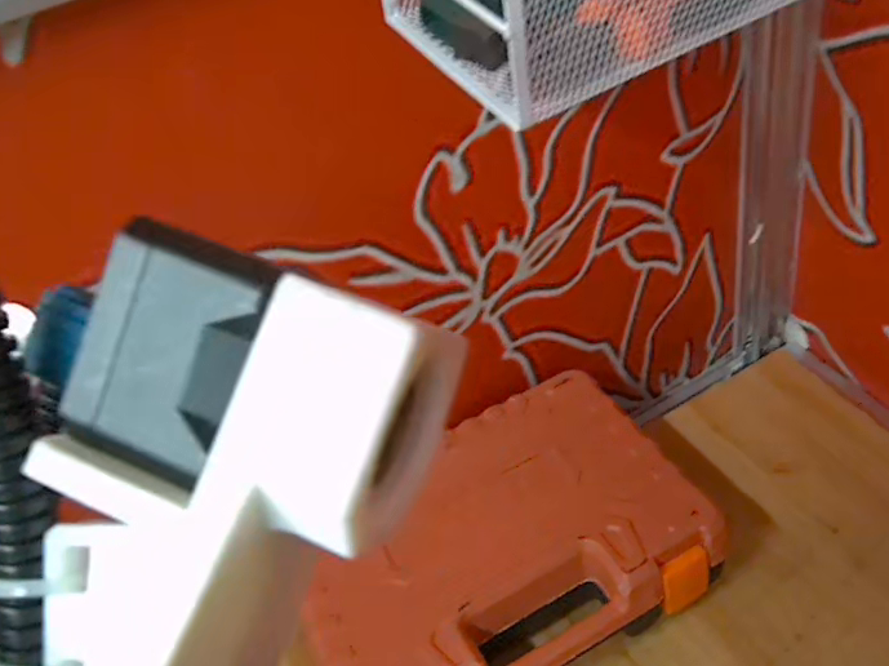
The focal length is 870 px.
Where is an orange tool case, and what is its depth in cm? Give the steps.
Pixel: (555, 542)
Endpoints: (314, 650), (671, 464)
Apparent size = √((671 − 314)² + (650 − 464)²) = 403 px
Actual size ≈ 26.1 cm
Depth = focal length × actual size / apparent size = 870 × 26.1 / 403 = 56.3 cm
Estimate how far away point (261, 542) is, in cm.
11.5
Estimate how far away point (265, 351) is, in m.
0.111
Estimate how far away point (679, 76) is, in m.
0.615
